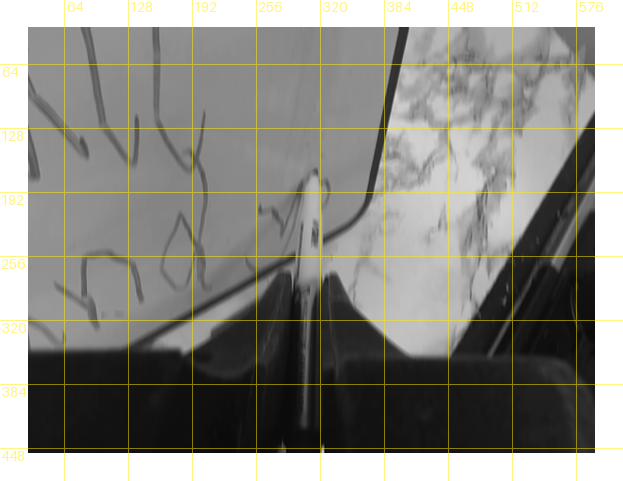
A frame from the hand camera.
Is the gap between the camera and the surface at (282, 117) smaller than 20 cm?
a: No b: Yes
b
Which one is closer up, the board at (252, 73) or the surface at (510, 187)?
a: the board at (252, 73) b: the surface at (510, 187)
a
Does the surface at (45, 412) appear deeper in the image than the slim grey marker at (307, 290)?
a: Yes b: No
b
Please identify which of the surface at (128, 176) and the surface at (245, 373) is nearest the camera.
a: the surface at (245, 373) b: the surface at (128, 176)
a
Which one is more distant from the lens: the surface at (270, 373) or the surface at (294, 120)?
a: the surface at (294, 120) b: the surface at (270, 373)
a
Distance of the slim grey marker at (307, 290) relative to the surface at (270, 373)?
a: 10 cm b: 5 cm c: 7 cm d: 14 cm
b
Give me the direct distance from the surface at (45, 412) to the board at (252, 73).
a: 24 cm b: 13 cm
b
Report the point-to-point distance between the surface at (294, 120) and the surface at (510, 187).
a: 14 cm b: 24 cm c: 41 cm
b
